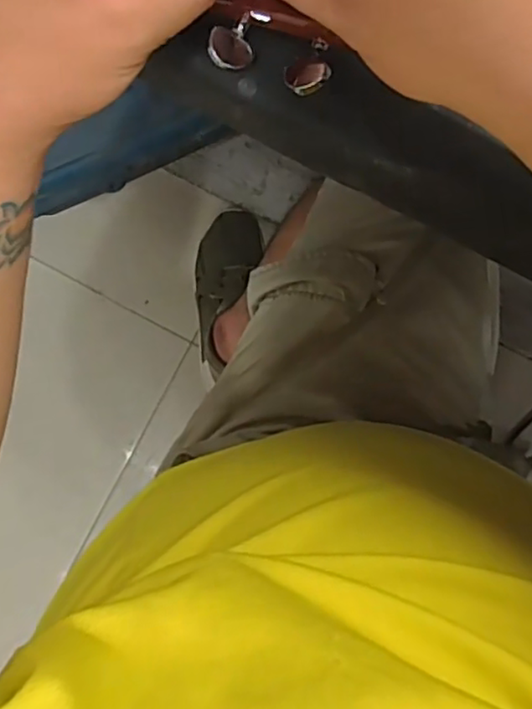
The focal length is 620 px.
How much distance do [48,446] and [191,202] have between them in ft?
1.464

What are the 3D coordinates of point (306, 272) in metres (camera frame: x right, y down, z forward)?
(0.032, -0.070, 0.498)

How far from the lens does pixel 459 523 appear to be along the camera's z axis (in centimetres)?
32.9

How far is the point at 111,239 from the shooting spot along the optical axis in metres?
0.995

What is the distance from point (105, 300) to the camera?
1023mm

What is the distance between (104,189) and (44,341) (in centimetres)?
39.5

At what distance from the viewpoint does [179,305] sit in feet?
3.418

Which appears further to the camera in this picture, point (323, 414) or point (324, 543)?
point (323, 414)

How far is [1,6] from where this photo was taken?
183mm

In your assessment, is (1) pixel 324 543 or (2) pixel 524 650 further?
(1) pixel 324 543

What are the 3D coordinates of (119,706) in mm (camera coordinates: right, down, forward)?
(-42, 97, 211)

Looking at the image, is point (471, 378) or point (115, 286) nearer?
point (471, 378)

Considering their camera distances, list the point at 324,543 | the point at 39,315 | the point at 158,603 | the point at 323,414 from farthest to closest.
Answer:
the point at 39,315
the point at 323,414
the point at 324,543
the point at 158,603

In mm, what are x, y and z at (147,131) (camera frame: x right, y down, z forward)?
(-131, -245, 645)

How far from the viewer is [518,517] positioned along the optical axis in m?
0.346

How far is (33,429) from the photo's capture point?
40.97 inches

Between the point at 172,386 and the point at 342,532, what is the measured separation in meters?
0.760

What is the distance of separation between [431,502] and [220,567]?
0.399 feet

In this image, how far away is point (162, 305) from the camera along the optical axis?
40.89 inches

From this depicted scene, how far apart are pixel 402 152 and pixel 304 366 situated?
0.214m

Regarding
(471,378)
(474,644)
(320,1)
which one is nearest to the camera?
(320,1)

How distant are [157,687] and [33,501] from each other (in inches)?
35.69

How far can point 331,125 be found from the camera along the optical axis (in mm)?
285
